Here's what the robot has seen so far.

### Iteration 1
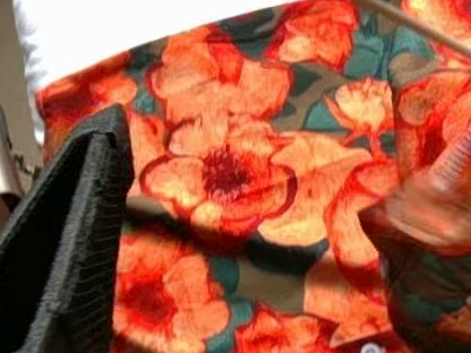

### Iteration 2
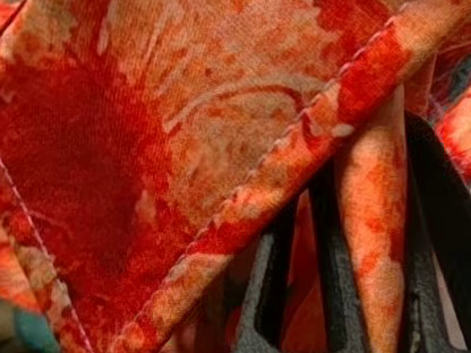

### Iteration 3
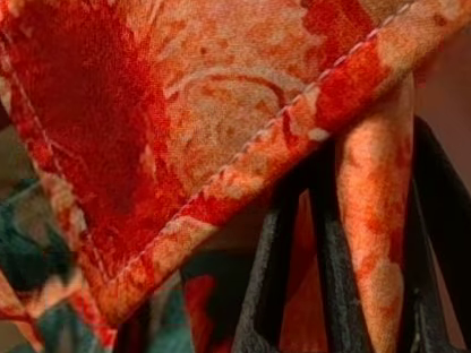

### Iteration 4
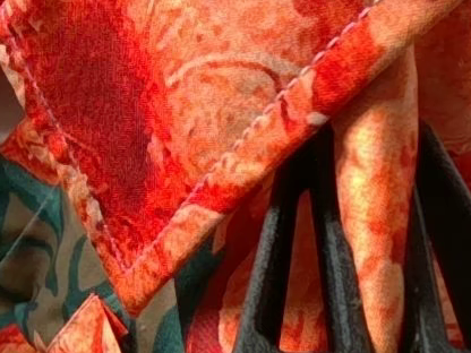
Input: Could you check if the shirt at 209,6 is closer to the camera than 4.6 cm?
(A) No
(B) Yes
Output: A
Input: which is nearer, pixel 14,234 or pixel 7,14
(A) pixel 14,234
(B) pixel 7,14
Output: B
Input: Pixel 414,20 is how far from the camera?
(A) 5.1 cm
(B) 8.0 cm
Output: B
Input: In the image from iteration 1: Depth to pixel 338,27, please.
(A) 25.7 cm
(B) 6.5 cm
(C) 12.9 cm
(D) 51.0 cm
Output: D
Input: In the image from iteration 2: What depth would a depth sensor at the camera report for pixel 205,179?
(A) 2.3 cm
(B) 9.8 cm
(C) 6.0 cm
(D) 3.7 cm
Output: B
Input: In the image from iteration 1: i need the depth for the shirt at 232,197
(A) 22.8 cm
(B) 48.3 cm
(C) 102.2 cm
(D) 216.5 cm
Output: B
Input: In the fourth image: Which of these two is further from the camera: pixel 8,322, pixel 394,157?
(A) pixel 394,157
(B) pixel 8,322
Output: B
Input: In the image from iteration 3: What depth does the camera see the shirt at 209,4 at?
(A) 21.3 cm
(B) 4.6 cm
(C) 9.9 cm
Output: C
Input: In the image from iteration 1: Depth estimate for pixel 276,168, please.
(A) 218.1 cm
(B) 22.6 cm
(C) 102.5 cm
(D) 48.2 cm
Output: D
